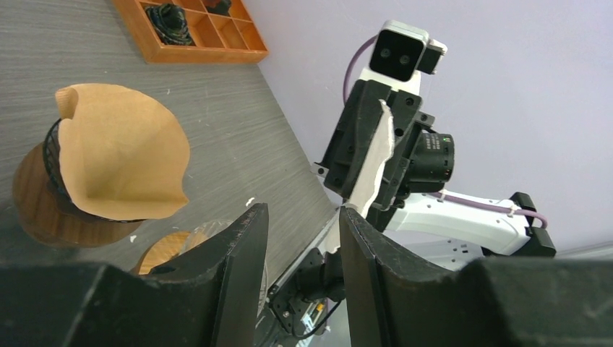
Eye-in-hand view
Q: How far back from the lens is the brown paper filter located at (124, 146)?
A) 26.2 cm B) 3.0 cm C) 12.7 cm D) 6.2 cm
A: A) 26.2 cm
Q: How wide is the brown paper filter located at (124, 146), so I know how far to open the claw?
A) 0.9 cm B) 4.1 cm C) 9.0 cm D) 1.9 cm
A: C) 9.0 cm
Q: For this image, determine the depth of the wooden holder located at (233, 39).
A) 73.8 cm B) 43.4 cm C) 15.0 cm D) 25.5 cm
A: A) 73.8 cm
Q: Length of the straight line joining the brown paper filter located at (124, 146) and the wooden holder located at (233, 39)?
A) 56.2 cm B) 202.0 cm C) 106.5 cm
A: A) 56.2 cm
